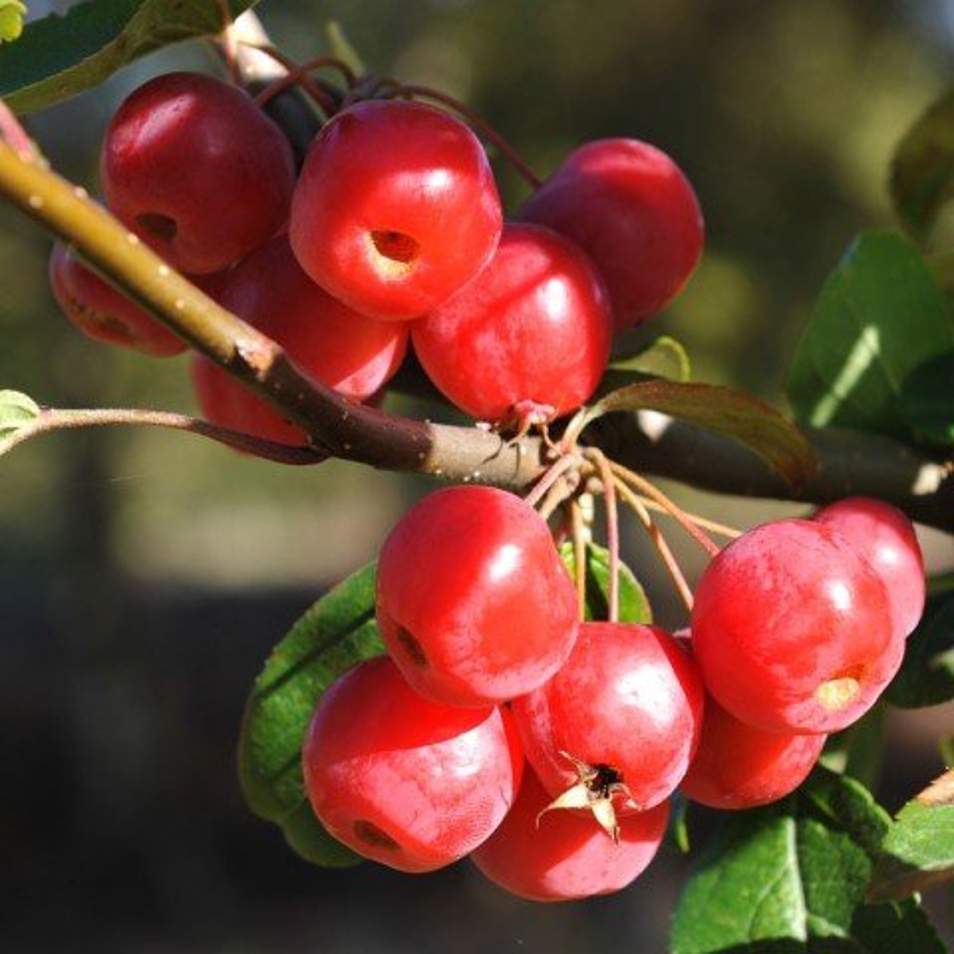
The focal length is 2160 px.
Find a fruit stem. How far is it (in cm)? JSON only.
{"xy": [611, 529], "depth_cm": 30.7}
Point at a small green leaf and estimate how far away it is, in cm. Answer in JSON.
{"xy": [299, 700], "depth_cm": 34.7}
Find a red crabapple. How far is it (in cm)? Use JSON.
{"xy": [408, 770], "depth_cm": 28.8}
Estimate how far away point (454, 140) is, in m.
0.299
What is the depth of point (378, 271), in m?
0.298
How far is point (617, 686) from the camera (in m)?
0.285
